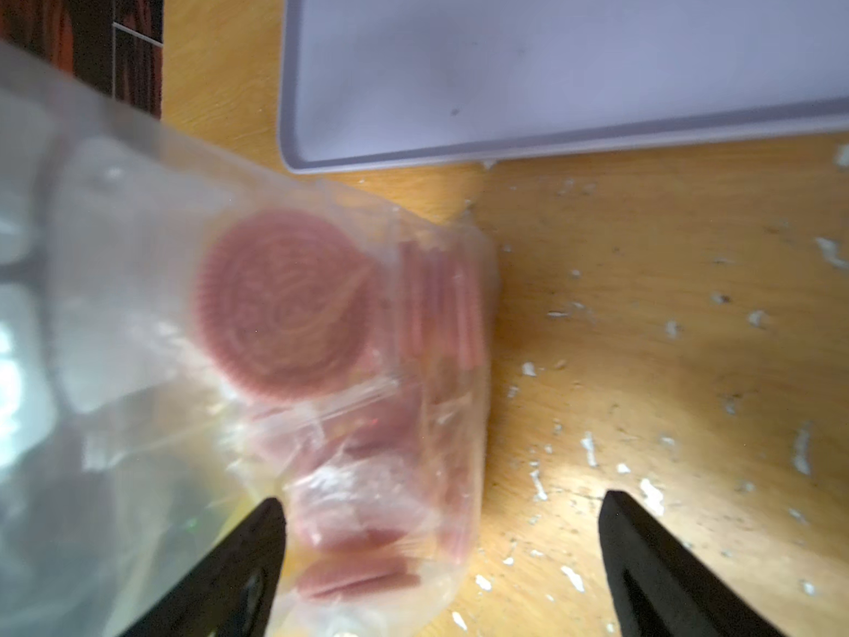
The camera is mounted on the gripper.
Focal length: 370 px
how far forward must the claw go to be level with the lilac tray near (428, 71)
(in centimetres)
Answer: 16.1 cm.
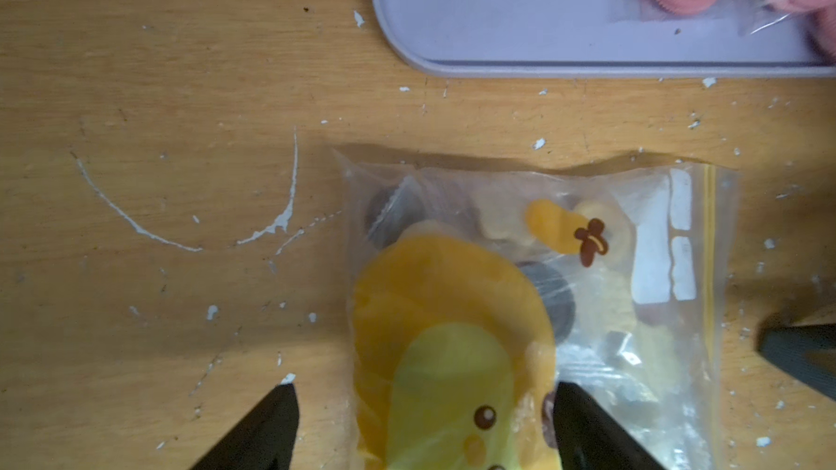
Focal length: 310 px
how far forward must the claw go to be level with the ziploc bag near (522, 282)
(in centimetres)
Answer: 3.0 cm.
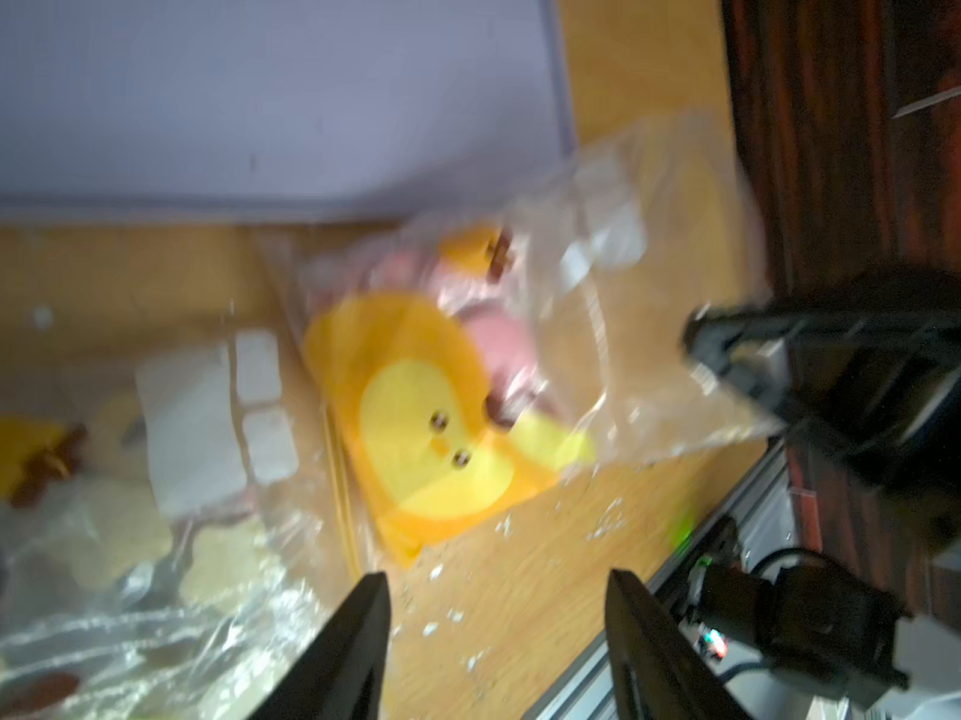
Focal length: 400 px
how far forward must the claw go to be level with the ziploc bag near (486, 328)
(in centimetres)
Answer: 8.8 cm.
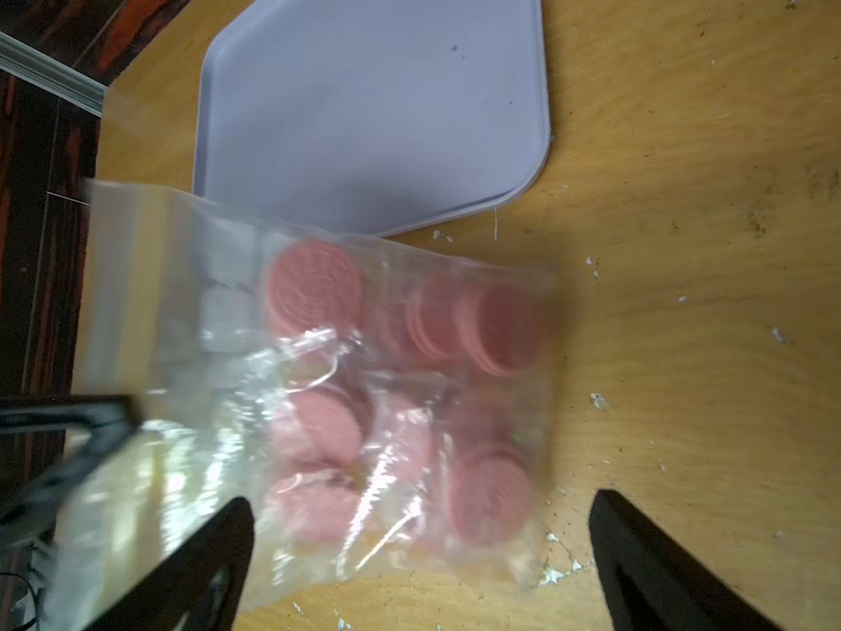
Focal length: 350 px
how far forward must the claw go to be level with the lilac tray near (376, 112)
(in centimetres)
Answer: 24.6 cm.
